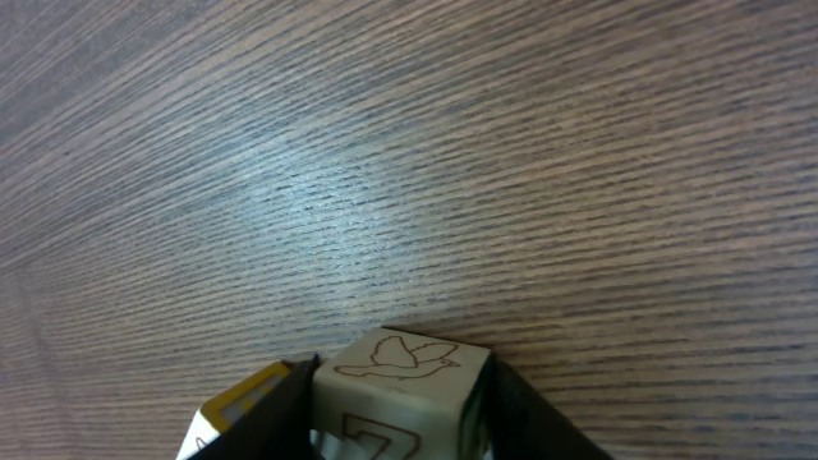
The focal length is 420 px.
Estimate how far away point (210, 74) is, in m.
0.120
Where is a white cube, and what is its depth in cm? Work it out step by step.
Location: (396, 390)
Edges: (313, 394), (481, 394)
Size in the image = 481 - 313 = 168 px
True size ≈ 3.2 cm
Distance from the camera = focal length · true size / size in the image = 420 · 3.2 / 168 = 8.0 cm
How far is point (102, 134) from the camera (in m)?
0.142
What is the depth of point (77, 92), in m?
0.144
